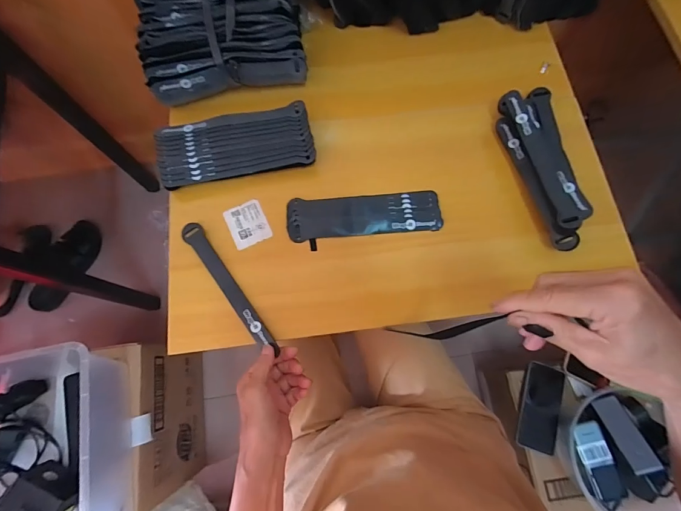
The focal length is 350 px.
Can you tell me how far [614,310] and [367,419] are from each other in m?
0.322

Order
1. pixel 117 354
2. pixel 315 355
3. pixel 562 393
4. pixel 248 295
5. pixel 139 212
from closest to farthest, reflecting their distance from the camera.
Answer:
1. pixel 248 295
2. pixel 315 355
3. pixel 117 354
4. pixel 562 393
5. pixel 139 212

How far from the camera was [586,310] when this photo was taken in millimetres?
216

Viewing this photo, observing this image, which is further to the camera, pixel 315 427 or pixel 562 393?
pixel 562 393

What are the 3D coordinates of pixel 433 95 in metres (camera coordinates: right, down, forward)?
(0.141, -0.243, 0.525)

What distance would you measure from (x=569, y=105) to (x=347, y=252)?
0.400 m

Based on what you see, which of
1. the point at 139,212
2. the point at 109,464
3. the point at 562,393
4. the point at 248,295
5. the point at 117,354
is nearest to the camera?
the point at 248,295

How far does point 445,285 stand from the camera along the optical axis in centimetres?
43.0

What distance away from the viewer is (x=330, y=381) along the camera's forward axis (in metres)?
0.494

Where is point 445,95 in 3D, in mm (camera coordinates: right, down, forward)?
(159, -241, 521)

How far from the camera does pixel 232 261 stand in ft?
1.434

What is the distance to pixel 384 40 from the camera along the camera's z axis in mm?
547

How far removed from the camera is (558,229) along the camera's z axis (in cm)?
42.2

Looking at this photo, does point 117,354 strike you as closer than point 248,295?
No

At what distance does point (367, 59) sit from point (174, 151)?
32.6 centimetres

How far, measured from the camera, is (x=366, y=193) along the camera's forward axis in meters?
0.471

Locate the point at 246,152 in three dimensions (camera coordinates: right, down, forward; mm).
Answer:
(-126, -138, 461)

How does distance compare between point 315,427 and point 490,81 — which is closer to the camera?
point 315,427

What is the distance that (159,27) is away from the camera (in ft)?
1.450

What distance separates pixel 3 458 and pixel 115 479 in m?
0.180

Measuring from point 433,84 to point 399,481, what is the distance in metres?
0.519

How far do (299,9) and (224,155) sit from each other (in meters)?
0.263

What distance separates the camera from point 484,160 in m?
0.485
